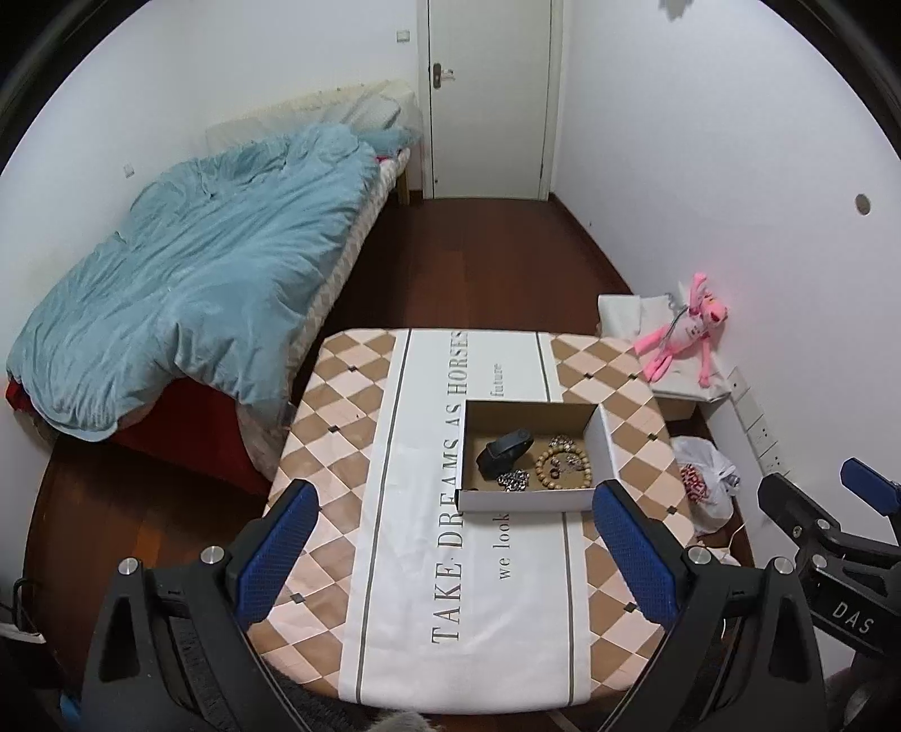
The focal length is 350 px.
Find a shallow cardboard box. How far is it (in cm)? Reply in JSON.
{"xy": [606, 451], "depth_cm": 37.4}
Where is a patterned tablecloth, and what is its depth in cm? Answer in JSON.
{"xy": [395, 507], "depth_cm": 39.7}
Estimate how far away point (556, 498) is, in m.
0.352
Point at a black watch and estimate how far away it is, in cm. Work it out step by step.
Pixel: (504, 448)
Opposite edges: (478, 469), (532, 436)
Apparent size = sqrt((532 - 478)^2 + (469 - 436)^2) = 63 px
Real size ≈ 7.7 cm
Distance from the camera = focal length * real size / apparent size = 350 * 7.7 / 63 = 42.8 cm
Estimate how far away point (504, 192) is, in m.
2.256
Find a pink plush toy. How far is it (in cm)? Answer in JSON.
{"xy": [685, 335], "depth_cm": 84.9}
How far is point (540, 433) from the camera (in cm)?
46.1
